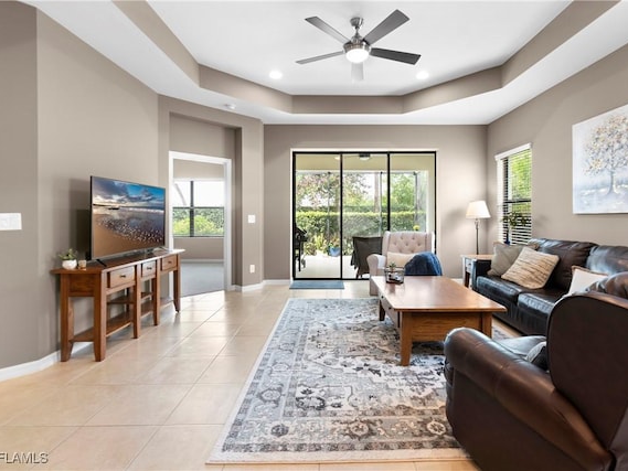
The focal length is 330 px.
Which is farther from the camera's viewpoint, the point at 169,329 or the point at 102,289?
the point at 169,329

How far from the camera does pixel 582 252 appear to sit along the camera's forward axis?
3195 mm

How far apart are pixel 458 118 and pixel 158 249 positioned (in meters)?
5.12

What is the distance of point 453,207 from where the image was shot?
5.92 m

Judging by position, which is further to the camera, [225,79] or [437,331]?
[225,79]

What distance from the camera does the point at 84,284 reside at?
2.80 m

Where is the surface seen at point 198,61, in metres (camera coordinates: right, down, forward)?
(-1.45, -2.20, 4.18)

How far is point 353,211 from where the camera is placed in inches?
250

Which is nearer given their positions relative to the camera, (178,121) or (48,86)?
(48,86)

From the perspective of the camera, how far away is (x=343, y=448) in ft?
5.53

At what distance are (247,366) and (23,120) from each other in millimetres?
2619

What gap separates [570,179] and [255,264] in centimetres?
460

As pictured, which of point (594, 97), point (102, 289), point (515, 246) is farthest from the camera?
point (515, 246)

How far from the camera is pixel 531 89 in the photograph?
419 centimetres

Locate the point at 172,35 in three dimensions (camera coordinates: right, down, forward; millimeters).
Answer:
(-1496, -2128, 3531)

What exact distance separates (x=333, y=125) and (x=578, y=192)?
12.6 ft

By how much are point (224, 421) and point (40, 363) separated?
1.83 m

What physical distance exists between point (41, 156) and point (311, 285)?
4105mm

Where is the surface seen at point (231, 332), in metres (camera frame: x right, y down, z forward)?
(-0.87, 1.03, 3.49)

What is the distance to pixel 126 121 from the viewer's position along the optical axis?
3841 millimetres

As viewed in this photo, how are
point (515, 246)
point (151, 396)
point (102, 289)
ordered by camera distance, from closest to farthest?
1. point (151, 396)
2. point (102, 289)
3. point (515, 246)

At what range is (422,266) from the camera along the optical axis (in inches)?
159

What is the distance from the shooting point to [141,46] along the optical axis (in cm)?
325
